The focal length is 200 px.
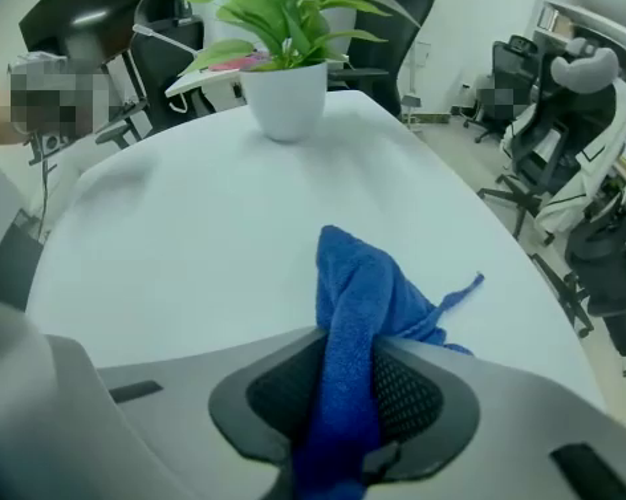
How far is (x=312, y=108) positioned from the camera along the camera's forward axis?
0.648 ft

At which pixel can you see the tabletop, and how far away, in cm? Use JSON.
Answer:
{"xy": [199, 206], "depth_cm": 19.5}

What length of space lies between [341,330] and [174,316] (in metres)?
0.13

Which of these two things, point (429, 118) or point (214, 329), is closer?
point (214, 329)

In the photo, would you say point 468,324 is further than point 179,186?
No

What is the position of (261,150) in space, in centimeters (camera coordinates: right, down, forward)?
(-6.6, -12.1, 23.3)

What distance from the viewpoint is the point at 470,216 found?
15.3 cm

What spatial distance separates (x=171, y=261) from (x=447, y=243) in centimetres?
23.7

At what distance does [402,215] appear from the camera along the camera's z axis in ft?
0.53

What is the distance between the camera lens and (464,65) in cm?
117.9

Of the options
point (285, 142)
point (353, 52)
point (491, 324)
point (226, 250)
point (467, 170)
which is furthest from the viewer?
point (467, 170)

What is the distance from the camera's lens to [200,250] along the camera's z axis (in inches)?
6.57

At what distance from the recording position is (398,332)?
105 mm

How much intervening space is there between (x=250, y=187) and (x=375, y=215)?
12.8 centimetres

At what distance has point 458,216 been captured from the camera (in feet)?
0.51

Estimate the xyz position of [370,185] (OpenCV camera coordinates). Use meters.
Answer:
(0.056, -0.065, 0.185)

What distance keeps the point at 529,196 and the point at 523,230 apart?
23.3cm

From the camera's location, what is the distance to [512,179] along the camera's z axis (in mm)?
915

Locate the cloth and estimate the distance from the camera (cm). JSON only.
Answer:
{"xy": [354, 312], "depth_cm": 9.8}
